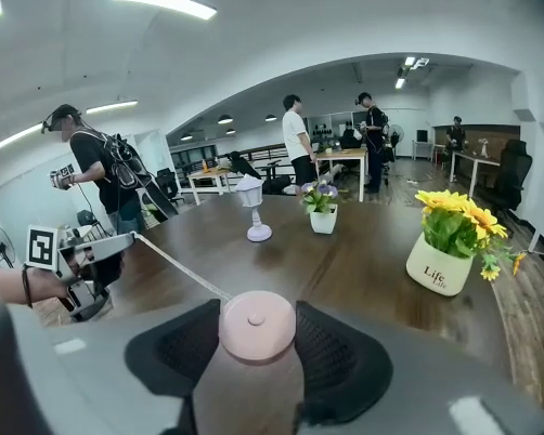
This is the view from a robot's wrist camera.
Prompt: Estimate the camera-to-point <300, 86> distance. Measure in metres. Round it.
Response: 4.38

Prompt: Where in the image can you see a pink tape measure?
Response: <256, 325>

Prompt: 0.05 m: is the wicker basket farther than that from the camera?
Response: not in the image

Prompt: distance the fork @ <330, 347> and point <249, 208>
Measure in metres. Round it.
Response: no fork in view

